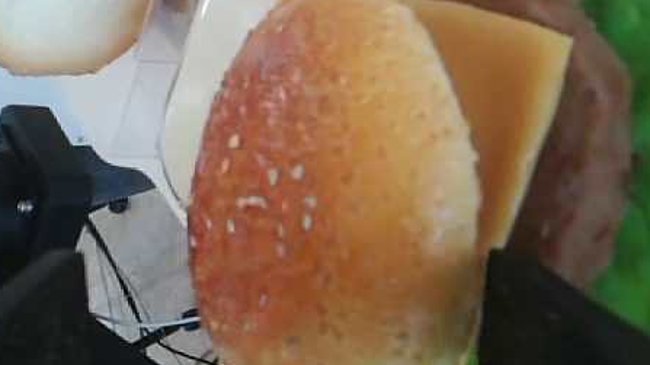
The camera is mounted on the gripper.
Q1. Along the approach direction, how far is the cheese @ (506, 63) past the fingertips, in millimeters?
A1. 27 mm

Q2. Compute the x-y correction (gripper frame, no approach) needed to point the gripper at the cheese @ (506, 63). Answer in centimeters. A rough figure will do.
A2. right 4 cm; up 3 cm

